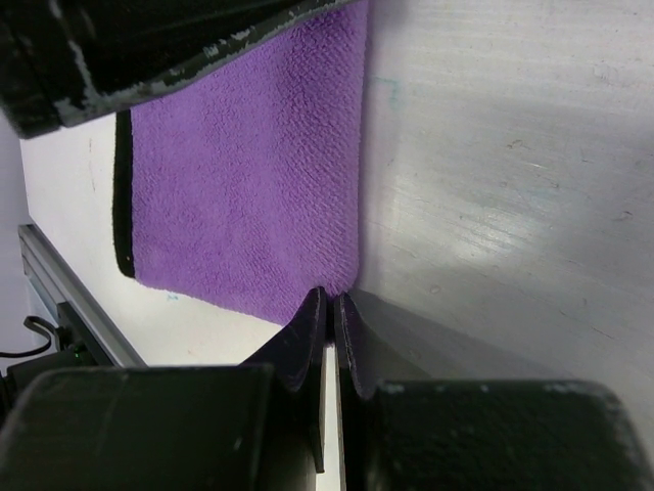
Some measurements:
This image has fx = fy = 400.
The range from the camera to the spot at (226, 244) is 17.5 centimeters.
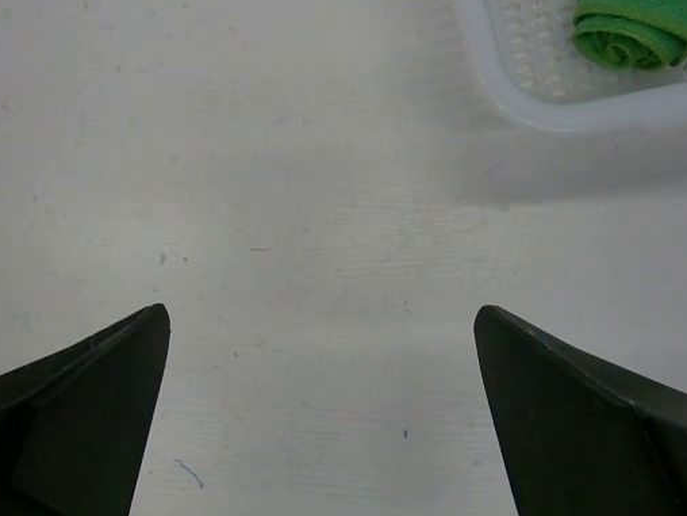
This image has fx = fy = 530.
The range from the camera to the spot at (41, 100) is 35.5 centimeters.
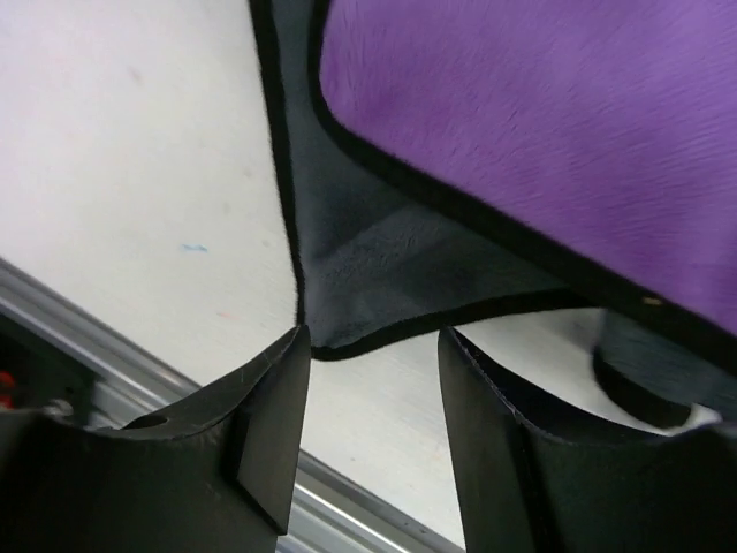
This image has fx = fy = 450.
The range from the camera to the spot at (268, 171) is 18.8 centimeters.
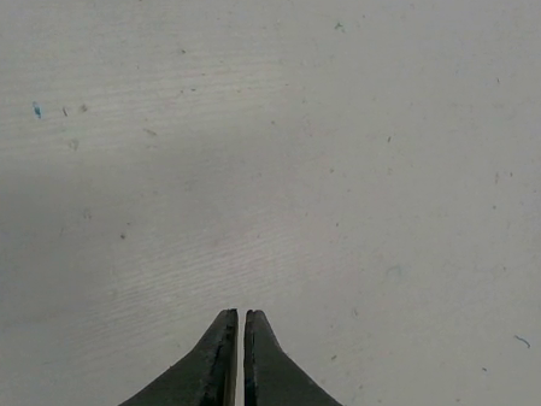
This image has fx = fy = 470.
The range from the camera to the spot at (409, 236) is 29.5 centimeters.
